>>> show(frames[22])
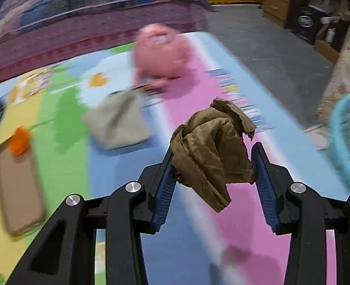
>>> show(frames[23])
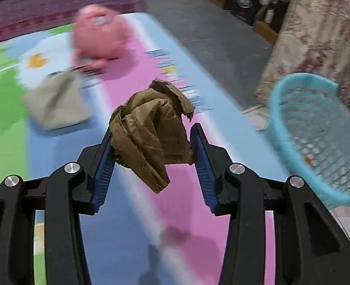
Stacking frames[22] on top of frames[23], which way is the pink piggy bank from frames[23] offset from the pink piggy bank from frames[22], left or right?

left

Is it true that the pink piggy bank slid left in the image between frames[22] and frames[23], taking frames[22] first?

yes

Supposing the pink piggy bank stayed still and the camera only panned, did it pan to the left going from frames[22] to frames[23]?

no

